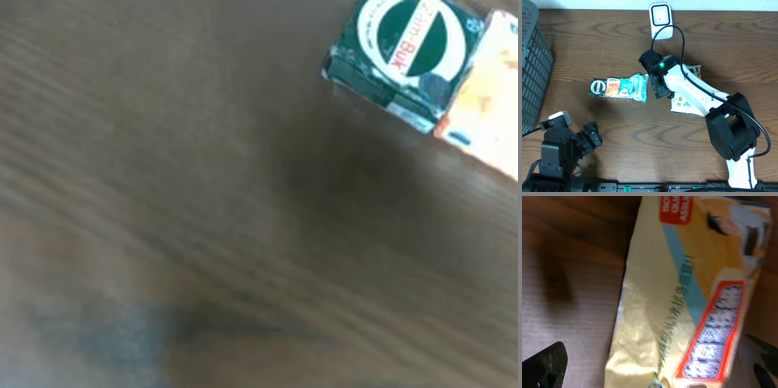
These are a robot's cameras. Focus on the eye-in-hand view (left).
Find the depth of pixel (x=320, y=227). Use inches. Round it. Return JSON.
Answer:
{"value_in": 12}
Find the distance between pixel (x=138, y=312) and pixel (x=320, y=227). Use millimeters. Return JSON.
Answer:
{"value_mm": 88}
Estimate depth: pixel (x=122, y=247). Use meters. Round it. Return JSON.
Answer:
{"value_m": 0.28}
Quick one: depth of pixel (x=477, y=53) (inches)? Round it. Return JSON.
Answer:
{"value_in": 12}
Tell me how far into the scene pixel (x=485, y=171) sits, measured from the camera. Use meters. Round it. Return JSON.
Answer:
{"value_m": 0.32}
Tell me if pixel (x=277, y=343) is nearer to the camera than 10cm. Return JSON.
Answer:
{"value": false}
